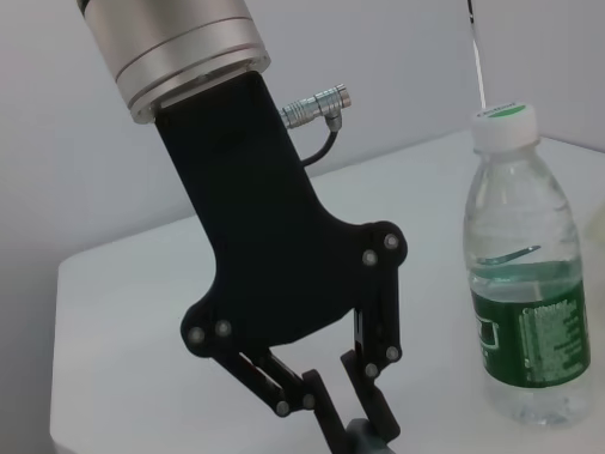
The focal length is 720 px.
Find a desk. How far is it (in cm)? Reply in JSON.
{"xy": [166, 344], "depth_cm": 61.0}
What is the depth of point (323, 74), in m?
0.923
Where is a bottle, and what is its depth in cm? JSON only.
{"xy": [523, 296], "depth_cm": 37.9}
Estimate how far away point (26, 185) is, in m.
0.858
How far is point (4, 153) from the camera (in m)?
0.841
